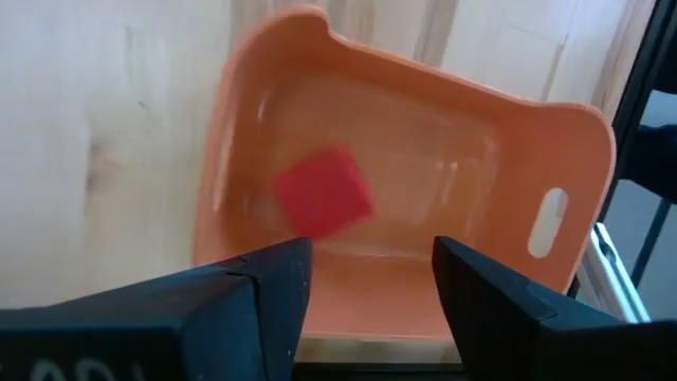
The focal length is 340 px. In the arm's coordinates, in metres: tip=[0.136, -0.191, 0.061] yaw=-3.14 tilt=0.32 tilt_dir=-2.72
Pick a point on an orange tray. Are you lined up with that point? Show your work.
Orange tray: pixel (550, 149)
Where the gripper would land: (325, 206)
Error right in the picture ≈ 0.101 m
Error up in the picture ≈ 0.028 m
Picture right, in the arm's axes = (cos(yaw), sin(yaw)) = (cos(-3.14), sin(-3.14)) = (-1.000, -0.002)
Picture up, in the arm's axes = (-sin(yaw), cos(yaw)) = (0.002, -1.000)
Move = error right × picture right + error up × picture up = 0.101 × (-1.000, -0.002) + 0.028 × (0.002, -1.000) = (-0.101, -0.028) m
Target = tip + move = (0.136, -0.191) + (-0.101, -0.028) = (0.035, -0.219) m
Distance to move = √((-0.101)² + (-0.028)²) = 0.105 m
Lined up (within 0.02 m)? 0.105 ≥ 0.02, so no
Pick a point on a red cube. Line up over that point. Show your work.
Red cube: pixel (325, 191)
Where the gripper would land: (325, 206)
Error right in the picture ≈ -0.001 m
Error up in the picture ≈ 0.008 m
Picture right, in the arm's axes = (cos(yaw), sin(yaw)) = (cos(-3.14), sin(-3.14)) = (-1.000, -0.002)
Picture up, in the arm's axes = (-sin(yaw), cos(yaw)) = (0.002, -1.000)
Move = error right × picture right + error up × picture up = -0.001 × (-1.000, -0.002) + 0.008 × (0.002, -1.000) = (0.001, -0.008) m
Target = tip + move = (0.136, -0.191) + (0.001, -0.008) = (0.137, -0.199) m
Distance to move = √(0.001² + (-0.008)²) = 0.008 m
Lined up already (within 0.02 m)? 0.008 < 0.02, so yes
